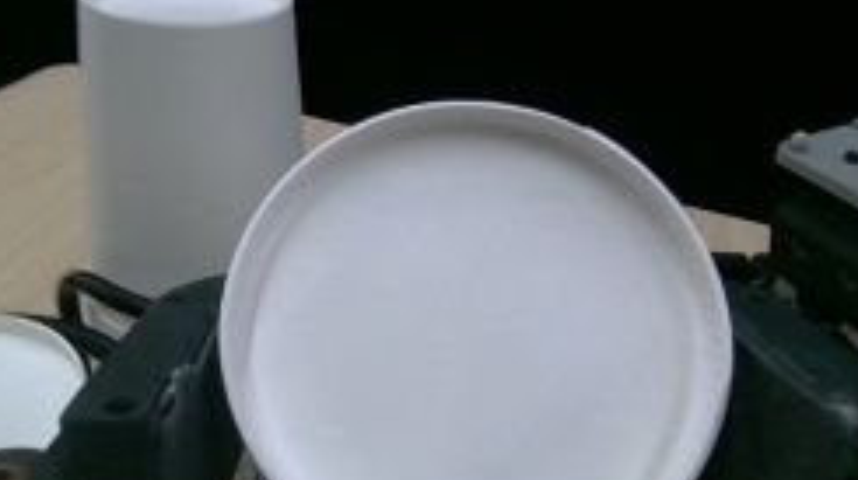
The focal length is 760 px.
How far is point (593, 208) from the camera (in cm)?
8.6
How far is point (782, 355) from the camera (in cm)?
7.9
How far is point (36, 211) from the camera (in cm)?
46.2
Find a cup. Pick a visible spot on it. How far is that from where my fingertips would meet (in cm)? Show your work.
Where the fingertips would meet: at (455, 325), depth ≈ 11.2 cm
Cup: at (478, 341), depth ≈ 8.3 cm
Forward = object depth - fingertip depth = 8.3 - 11.2 = -2.9 cm
Right of the fingertips ≈ 0.0 cm
Down from the fingertips ≈ 0.0 cm
Total distance = √(forward² + right² + down²) = √((-2.9)² + 0.0² + 0.0²) = 2.9 cm
